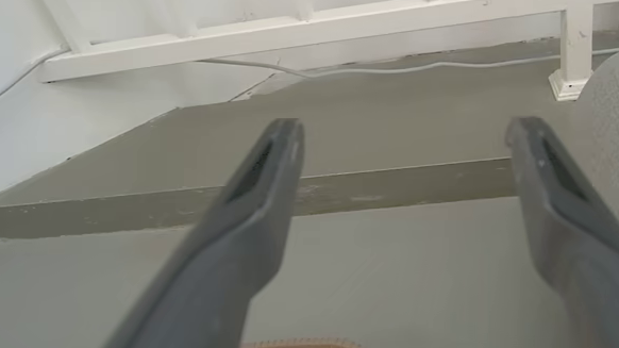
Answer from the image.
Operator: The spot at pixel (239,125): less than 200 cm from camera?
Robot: yes
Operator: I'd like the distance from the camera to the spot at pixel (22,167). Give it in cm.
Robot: Roughly 97.8 cm from the viewpoint.
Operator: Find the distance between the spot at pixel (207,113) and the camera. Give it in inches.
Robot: Roughly 40.0 in.
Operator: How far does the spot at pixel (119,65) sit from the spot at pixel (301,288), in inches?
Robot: Looks like 18.4 in.
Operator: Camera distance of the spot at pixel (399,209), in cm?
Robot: Its depth is about 77.7 cm.
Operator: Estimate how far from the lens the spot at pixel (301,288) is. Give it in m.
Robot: 0.727 m from the camera.
